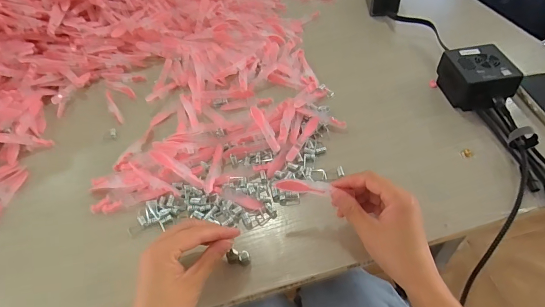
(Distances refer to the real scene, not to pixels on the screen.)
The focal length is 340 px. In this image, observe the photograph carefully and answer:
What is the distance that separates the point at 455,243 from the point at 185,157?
446 mm

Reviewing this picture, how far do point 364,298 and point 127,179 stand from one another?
306 mm

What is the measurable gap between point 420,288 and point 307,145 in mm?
211

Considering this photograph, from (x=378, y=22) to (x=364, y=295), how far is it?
1.567 ft

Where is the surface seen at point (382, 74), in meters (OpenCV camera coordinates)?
(0.179, -0.128, 0.556)

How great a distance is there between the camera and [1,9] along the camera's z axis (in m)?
0.540

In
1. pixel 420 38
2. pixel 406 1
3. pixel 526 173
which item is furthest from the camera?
pixel 406 1

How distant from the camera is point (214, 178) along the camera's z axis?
1.357 feet

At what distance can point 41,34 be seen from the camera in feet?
1.890

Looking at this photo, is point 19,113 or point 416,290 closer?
point 416,290

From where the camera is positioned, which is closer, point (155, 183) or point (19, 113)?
point (155, 183)

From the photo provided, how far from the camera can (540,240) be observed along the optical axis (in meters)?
1.094

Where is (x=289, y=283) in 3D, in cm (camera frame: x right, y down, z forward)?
(1.7, 13.1, 34.5)

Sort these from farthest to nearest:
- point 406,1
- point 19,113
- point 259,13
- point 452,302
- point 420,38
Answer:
point 406,1, point 259,13, point 420,38, point 19,113, point 452,302

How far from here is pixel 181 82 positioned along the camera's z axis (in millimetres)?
551

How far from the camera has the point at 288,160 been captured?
42.1 centimetres

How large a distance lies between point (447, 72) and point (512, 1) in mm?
1315

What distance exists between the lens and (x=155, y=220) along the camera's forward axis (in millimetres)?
388

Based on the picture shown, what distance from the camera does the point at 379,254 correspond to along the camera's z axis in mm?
310

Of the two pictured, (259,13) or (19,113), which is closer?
(19,113)

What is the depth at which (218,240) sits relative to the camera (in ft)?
1.033

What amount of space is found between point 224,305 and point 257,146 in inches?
7.68

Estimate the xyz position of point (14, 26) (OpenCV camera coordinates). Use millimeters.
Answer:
(-418, -204, 552)
